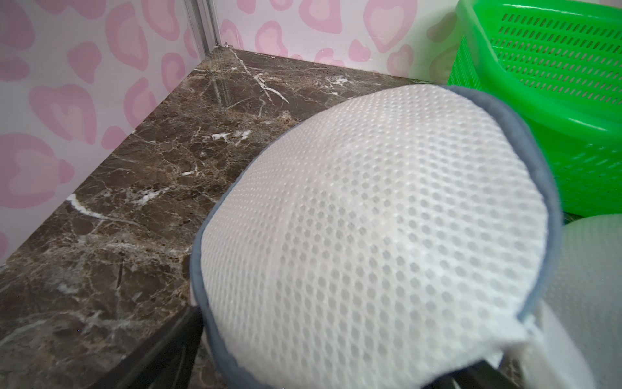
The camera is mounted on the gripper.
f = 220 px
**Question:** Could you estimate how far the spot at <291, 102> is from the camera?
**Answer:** around 287 mm

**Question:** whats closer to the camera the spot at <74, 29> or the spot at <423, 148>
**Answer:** the spot at <423, 148>

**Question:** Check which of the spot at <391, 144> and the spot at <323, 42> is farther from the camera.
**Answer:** the spot at <323, 42>

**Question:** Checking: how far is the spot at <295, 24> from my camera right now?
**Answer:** around 338 mm

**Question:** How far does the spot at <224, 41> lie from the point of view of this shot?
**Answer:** around 377 mm

